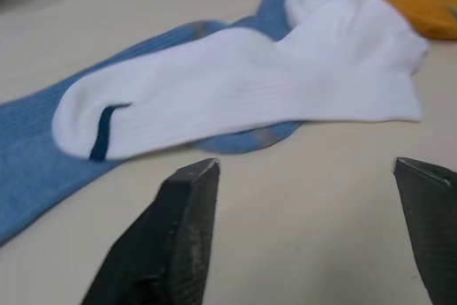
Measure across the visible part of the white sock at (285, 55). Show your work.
Physical size ≈ 21.0 cm
Opposite edges: (74, 83), (424, 38)
Size in pixels = √((424 − 74)² + (83 − 38)²) = 353 px
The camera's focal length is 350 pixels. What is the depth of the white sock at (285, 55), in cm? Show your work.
Distance from the camera = focal length × physical size / size in pixels = 350 × 21.0 / 353 = 20.8 cm
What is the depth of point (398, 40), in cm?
22.2
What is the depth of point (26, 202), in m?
0.146
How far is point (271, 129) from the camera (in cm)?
18.2
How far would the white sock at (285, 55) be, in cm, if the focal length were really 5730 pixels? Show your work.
Distance from the camera = focal length × physical size / size in pixels = 5730 × 21.0 / 353 = 340.9 cm
